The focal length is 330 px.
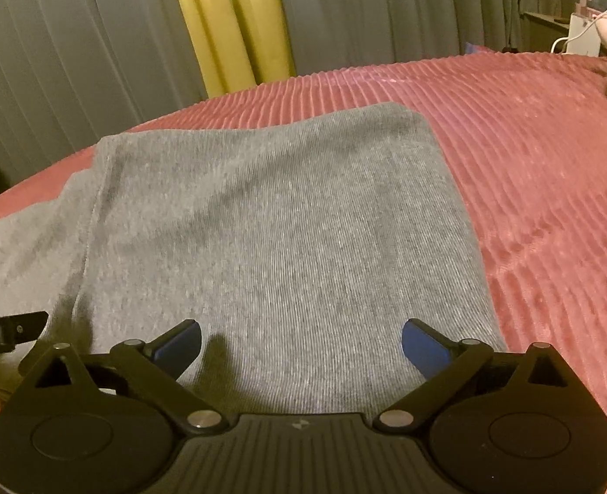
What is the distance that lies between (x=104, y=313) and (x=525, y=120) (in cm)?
42.6

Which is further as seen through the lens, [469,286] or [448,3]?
[448,3]

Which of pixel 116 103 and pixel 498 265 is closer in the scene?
pixel 498 265

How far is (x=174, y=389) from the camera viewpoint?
2.57 inches

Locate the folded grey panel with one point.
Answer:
(278, 230)

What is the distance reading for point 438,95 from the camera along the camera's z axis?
32.6cm

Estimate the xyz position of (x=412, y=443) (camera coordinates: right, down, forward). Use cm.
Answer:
(2.0, 3.6, 4.9)

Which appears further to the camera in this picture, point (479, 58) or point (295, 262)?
point (479, 58)

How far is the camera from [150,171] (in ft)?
0.81

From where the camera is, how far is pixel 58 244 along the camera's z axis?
0.880ft

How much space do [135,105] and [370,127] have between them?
3.896 feet

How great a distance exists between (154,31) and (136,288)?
111.3cm

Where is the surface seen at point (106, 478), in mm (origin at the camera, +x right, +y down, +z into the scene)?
(-32, 38, 35)

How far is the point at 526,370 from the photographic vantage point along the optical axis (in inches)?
2.56

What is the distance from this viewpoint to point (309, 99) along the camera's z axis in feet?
1.22

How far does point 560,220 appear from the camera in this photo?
0.582 ft

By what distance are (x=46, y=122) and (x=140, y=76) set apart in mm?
523

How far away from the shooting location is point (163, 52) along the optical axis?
37.17 inches
